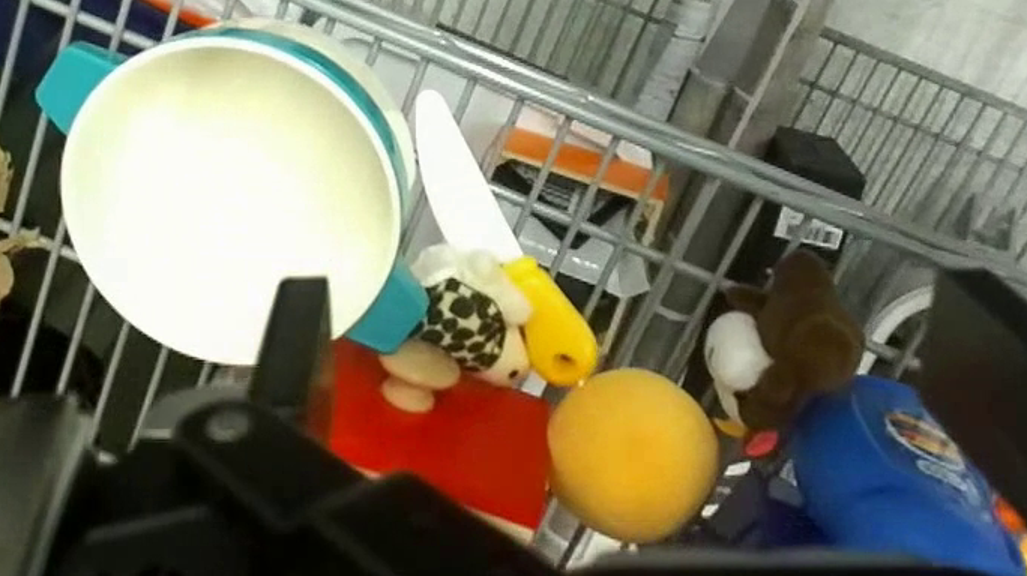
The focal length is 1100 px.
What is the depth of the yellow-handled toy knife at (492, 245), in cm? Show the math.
Actual span ~ 12.4 cm
Edge pixels: (413, 121), (580, 381)
Span in the image = sqrt((580 - 413)**2 + (381 - 121)**2) = 309 px
Depth = focal length * actual span / span in the image = 1100 * 12.4 / 309 = 44.1 cm
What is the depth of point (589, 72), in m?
1.06
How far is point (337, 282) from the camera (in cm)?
42.5
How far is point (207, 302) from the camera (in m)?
0.43
